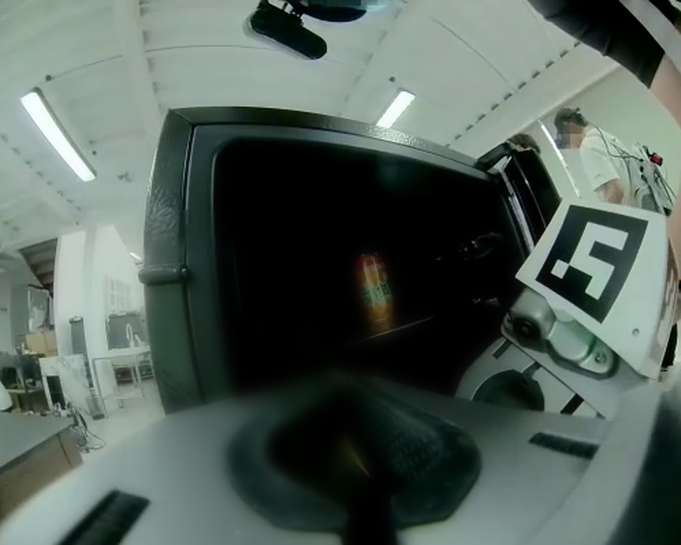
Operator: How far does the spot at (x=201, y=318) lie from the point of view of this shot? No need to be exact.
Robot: 10 centimetres.
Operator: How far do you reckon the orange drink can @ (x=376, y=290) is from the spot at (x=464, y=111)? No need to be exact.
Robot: 364 centimetres.
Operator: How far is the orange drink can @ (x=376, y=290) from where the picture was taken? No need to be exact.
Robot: 38 centimetres.
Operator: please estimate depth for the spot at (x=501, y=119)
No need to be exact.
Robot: 224 centimetres.
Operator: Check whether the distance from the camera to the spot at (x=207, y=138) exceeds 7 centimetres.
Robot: Yes.
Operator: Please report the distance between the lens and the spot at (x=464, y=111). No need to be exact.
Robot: 237 centimetres.
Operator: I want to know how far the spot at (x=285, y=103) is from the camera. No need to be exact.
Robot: 213 centimetres.
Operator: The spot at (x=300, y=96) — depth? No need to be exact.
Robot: 208 centimetres.
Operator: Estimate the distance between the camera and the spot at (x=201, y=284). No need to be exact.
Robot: 10 centimetres.
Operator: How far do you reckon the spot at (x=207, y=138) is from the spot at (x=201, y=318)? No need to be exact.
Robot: 12 centimetres.
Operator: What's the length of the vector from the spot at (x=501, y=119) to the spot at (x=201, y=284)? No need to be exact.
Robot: 406 centimetres.
